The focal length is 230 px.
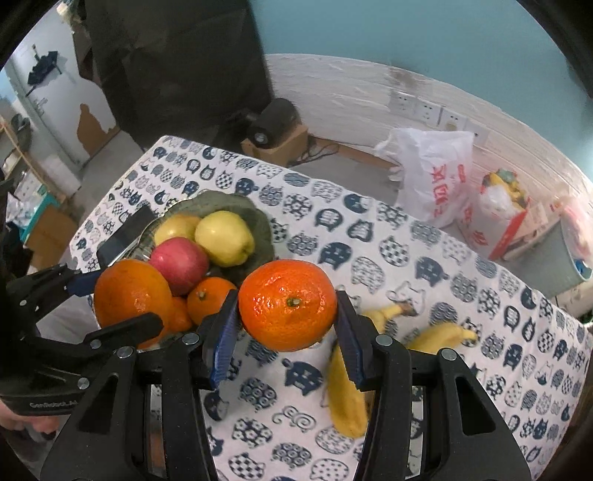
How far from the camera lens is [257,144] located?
2.653ft

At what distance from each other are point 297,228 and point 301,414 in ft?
0.758

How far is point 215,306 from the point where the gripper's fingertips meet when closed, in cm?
12.4

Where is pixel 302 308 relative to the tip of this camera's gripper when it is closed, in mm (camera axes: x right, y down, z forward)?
(5, -9, -39)

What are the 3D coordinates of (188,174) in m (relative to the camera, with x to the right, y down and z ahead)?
(-0.201, -0.136, 0.426)

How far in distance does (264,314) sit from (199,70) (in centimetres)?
76.6

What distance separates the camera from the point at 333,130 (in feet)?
2.732

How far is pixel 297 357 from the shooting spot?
210 millimetres

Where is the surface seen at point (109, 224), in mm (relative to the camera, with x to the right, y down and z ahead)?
(-396, -36, 400)

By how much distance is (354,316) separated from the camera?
0.092 m

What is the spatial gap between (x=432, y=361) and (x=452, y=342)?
177mm

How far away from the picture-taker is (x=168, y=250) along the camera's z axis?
0.221 meters

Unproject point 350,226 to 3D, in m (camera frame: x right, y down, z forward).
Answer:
(0.079, -0.017, 0.277)

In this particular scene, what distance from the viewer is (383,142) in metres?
0.581

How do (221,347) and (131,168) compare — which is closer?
(221,347)

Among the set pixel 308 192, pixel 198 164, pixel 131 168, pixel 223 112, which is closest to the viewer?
pixel 308 192

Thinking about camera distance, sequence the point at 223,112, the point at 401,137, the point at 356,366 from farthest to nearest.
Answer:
the point at 223,112, the point at 401,137, the point at 356,366

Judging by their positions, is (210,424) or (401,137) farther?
(401,137)

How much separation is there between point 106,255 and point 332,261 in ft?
1.392

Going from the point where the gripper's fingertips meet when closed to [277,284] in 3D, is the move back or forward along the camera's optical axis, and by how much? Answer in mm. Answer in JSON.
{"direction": "back", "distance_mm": 35}

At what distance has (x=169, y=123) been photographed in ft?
1.934

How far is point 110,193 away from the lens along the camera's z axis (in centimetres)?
44.3

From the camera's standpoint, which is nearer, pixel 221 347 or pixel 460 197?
pixel 221 347

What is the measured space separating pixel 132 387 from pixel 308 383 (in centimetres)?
19.5

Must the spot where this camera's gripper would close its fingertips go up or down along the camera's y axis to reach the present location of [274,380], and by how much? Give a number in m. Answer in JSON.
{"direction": "down", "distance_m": 0.106}

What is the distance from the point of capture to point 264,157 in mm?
834

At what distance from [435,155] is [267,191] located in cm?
48.8
